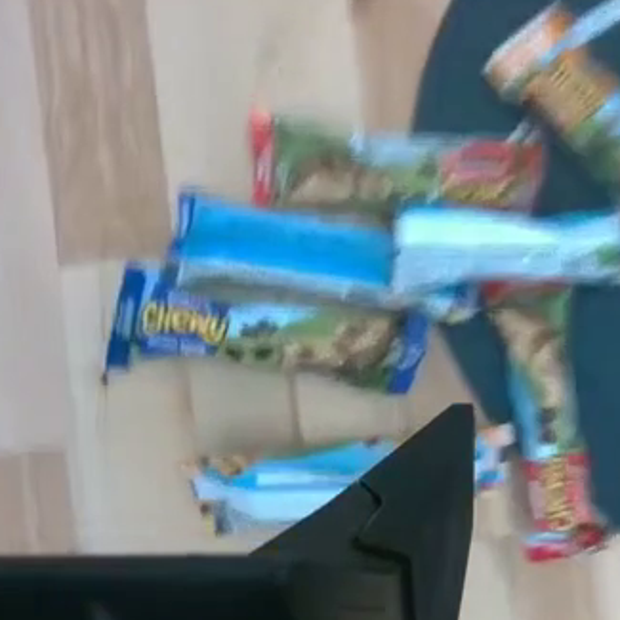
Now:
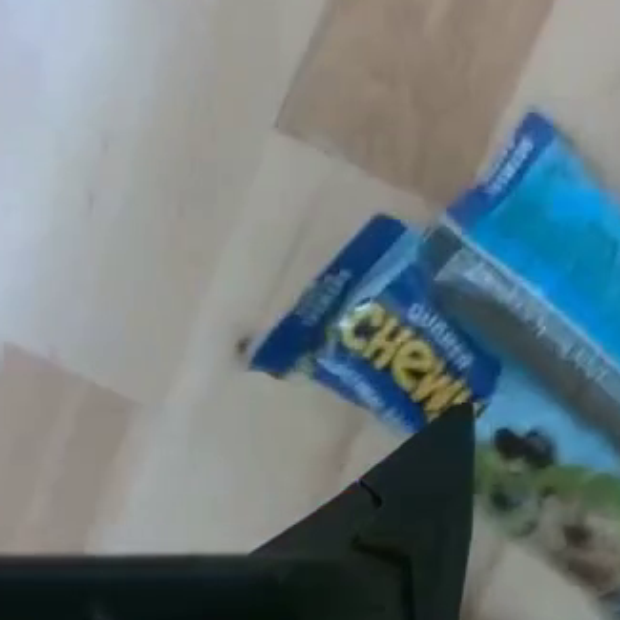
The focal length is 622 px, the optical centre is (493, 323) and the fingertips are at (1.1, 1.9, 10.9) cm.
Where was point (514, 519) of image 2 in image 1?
[271, 360]
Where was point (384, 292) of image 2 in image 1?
[152, 298]
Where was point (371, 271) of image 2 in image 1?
[143, 295]
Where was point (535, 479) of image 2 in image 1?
[271, 339]
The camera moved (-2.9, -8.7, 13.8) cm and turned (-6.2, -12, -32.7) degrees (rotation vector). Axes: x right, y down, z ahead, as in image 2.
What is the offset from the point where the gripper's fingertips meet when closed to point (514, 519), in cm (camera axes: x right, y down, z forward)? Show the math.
In image 1: (271, 360)
Lens distortion: small
With the camera's turn undone = (271, 360) rotated by (6.2, 12, 32.7) degrees = (435, 210)
Shift in y = 210 − 519 = -309 px
Pixels from centre = 210 − 323 = -113 px
Depth = (focal length × move down − pixels from centre × move ahead) / shift = (622 × (-8.7) − (-113) × 13.8) / (-309) = (-5411.4 − (-1559.4)) / (-309) = -3852 / (-309) = 12.5 cm
Right of the camera = (x − centre x) × depth / focal length = (514 − 493) × 12.5 / 622 = 0.4 cm
Down from the camera = (y − centre y) × depth / focal length = (519 − 323) × 12.5 / 622 = 3.9 cm
Offset = (right, down, depth) − fingertips = (0.4, 3.9, 12.5) − (1.1, 1.9, 10.9) = (-0.7, 2.0, 1.6) cm
If I closed now, would that point be between the fingertips? no
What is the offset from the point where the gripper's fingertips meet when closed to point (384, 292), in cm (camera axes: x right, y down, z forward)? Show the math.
In image 1: (152, 298)
Lens distortion: small
With the camera's turn undone = (152, 298) rotated by (6.2, 12, 32.7) degrees = (374, 102)
Shift in y = 102 − 292 = -190 px
Pixels from centre = 102 − 323 = -221 px
Depth = (focal length × move down − pixels from centre × move ahead) / shift = (622 × (-8.7) − (-221) × 13.8) / (-190) = (-5411.4 − (-3049.8)) / (-190) = -2361.6 / (-190) = 12.4 cm
Right of the camera = (x − centre x) × depth / focal length = (384 − 493) × 12.4 / 622 = -2.2 cm
Down from the camera = (y − centre y) × depth / focal length = (292 − 323) × 12.4 / 622 = -0.6 cm
Offset = (right, down, depth) − fingertips = (-2.2, -0.6, 12.4) − (1.1, 1.9, 10.9) = (-3.3, -2.5, 1.5) cm
If I closed now, would that point be between the fingertips? no
